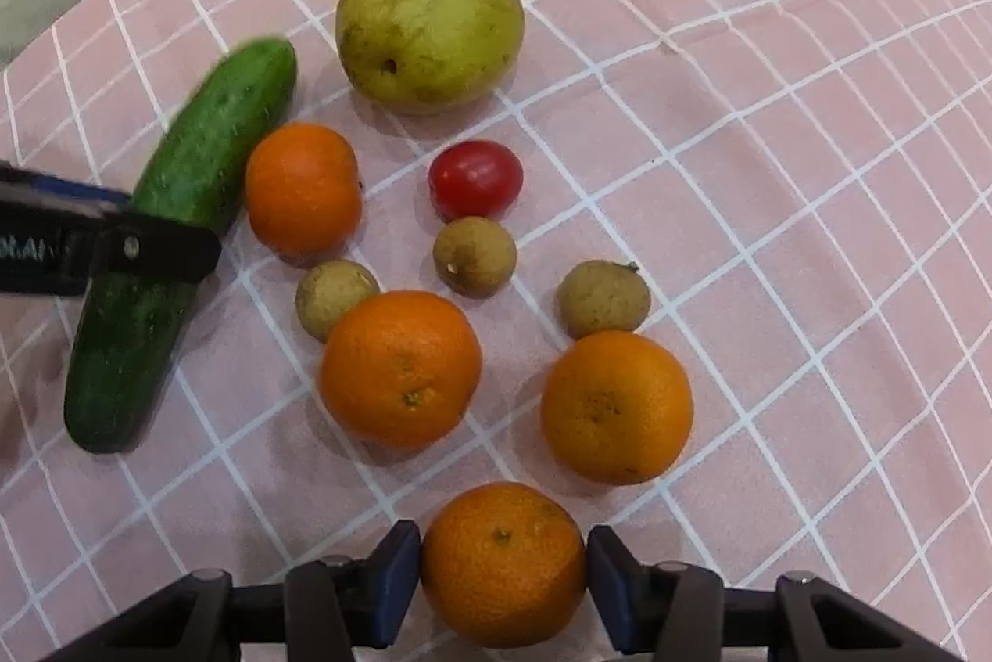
0.53 inches: is the red tomato wider than that?
[a] Yes [b] No
[a]
The red tomato or the orange seen at (503, 552): which one is nearer the camera?
[a] the red tomato [b] the orange
[b]
